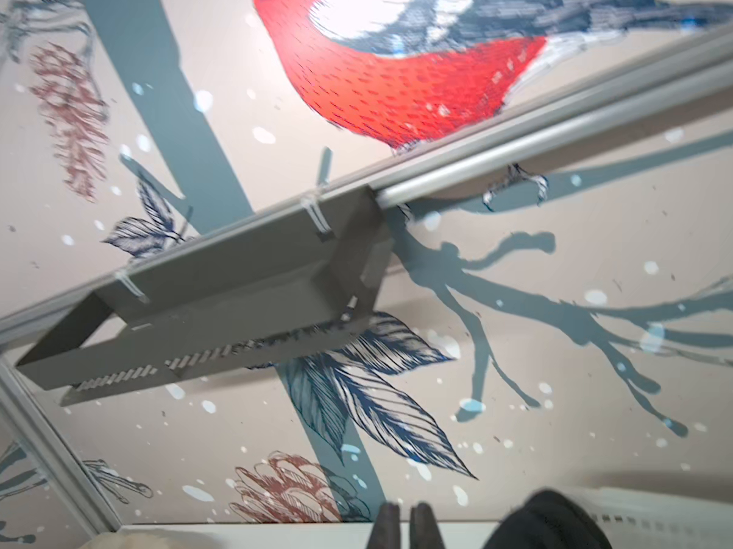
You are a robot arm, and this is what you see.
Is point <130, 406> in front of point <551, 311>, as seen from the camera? Nope
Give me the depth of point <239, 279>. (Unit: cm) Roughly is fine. About 47cm
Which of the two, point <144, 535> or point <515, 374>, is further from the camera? Point <144, 535>
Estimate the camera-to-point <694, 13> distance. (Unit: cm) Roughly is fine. About 27cm
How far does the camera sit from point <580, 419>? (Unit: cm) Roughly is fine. About 42cm
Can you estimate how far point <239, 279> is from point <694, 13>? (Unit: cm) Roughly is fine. About 46cm
